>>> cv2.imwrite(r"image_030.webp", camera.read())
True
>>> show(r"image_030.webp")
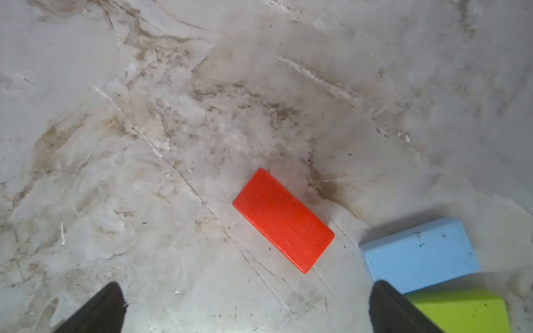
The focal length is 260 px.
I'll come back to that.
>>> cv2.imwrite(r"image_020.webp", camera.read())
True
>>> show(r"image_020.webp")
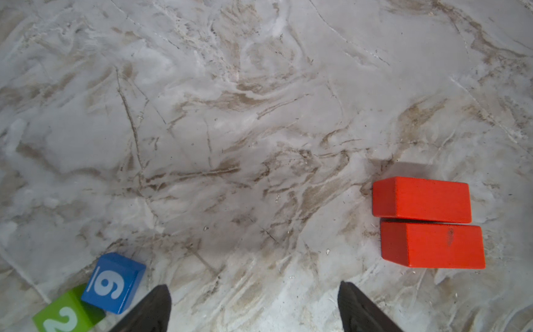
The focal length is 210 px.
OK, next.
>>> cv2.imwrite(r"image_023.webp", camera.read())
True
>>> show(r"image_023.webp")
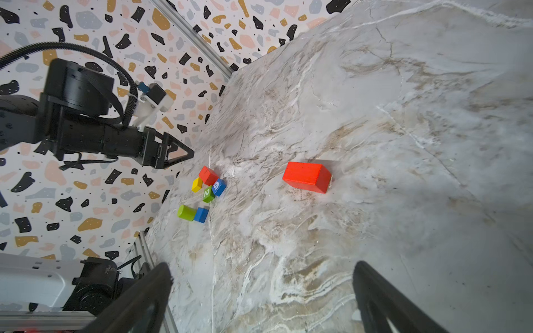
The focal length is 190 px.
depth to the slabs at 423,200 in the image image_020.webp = 0.160 m
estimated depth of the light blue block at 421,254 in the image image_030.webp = 0.169 m
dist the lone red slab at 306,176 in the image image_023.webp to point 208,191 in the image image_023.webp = 0.279 m
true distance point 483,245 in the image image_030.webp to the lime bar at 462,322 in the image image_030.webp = 0.047 m
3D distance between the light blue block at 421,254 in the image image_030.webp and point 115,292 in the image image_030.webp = 0.168 m
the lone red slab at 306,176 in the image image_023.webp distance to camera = 0.252 m
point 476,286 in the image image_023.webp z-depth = 0.137 m
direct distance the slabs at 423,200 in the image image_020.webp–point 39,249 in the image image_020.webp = 0.297 m
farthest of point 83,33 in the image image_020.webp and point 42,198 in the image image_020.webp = Point 83,33 in the image image_020.webp
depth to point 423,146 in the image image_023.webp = 0.200 m
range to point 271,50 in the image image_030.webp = 0.196 m
